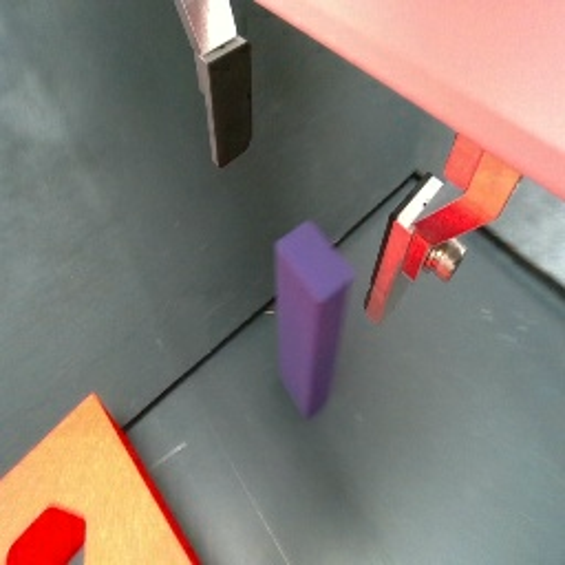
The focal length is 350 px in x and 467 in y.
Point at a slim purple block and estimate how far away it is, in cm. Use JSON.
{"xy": [314, 281], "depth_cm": 15.0}
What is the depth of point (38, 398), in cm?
19.4
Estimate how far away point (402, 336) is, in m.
0.253
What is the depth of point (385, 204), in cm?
31.9
